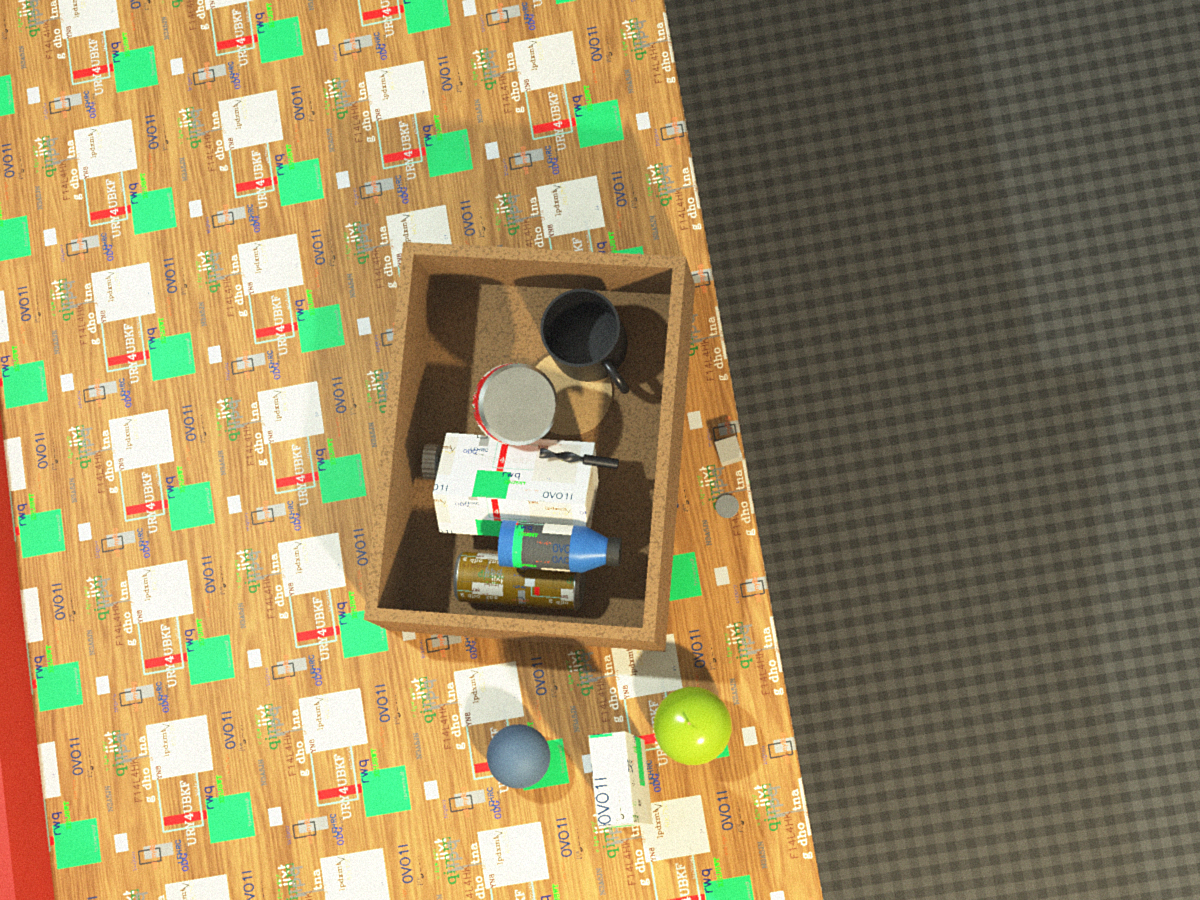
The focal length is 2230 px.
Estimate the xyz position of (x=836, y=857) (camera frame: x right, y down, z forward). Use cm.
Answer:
(30.9, 53.2, 290.9)

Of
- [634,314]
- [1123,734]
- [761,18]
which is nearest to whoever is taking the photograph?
[634,314]

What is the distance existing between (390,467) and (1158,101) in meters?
1.311

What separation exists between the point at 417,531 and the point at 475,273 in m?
0.286

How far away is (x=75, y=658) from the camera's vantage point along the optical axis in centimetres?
243.8

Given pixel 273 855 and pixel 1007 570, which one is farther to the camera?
pixel 1007 570

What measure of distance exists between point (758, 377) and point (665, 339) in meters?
0.634

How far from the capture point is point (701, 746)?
89.41 inches

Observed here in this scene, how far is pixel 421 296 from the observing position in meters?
2.396

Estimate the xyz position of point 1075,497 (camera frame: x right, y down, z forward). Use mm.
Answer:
(630, 63, 2952)

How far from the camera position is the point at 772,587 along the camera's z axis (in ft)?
9.779

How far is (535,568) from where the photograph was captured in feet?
7.538

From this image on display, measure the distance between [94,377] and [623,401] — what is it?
1.958 ft

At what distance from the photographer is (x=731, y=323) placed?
3.050 m

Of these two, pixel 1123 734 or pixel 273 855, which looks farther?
pixel 1123 734

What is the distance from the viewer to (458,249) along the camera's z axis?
2.340m

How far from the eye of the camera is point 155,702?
241.8 cm
